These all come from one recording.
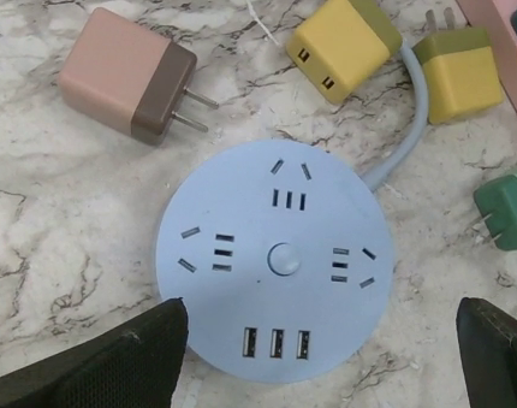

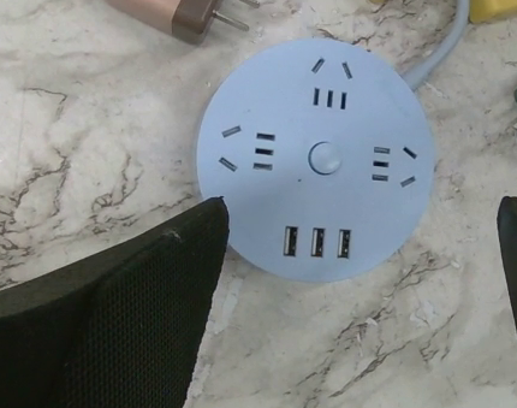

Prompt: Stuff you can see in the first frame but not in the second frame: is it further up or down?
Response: Up

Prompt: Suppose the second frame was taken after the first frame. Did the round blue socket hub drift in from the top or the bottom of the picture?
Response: The bottom

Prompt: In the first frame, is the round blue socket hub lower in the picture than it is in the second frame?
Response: Yes

